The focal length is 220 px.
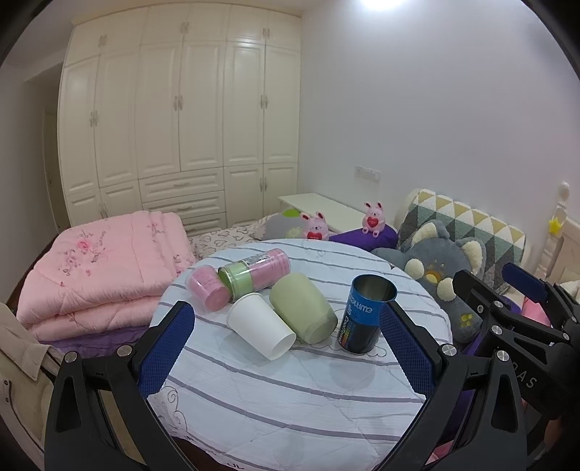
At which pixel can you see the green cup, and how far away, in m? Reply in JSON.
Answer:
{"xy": [302, 311], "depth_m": 0.313}

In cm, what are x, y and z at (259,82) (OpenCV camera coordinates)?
(-24.1, -146.7, 171.6)

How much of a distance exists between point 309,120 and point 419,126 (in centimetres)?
117.3

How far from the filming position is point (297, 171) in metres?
2.31

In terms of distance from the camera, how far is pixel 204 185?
1904mm

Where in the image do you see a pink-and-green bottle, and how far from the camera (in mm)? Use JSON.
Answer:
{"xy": [255, 274], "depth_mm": 403}

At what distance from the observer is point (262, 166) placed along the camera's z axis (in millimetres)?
2111

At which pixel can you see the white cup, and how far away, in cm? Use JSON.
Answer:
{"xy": [259, 330], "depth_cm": 28.1}

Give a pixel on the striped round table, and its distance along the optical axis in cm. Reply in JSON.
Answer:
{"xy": [290, 406], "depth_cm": 21.8}

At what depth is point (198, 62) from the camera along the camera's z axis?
1.38 metres

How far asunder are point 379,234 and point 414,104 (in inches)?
32.99

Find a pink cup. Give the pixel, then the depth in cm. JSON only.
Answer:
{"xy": [207, 292], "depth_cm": 35.5}

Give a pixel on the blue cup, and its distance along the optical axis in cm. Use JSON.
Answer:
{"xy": [364, 314], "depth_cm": 26.4}

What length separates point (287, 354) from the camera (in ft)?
0.98

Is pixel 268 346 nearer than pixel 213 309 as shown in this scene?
Yes

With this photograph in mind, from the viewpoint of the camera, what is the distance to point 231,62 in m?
1.51

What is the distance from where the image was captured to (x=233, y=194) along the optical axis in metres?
2.08

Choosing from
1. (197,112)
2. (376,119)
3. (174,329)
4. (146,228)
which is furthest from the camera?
(197,112)

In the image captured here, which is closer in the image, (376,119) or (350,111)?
(376,119)

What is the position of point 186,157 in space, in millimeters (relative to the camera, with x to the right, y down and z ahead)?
(-860, -707, 1727)

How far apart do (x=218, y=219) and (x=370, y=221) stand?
151.4 centimetres

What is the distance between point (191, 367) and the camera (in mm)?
260

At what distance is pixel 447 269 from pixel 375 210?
17.40 inches
